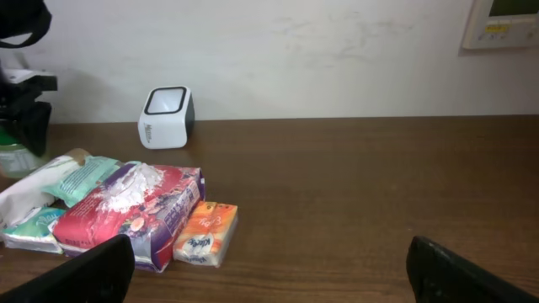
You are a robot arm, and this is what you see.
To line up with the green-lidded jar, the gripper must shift left.
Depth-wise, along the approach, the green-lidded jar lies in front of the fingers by 256 millimeters.
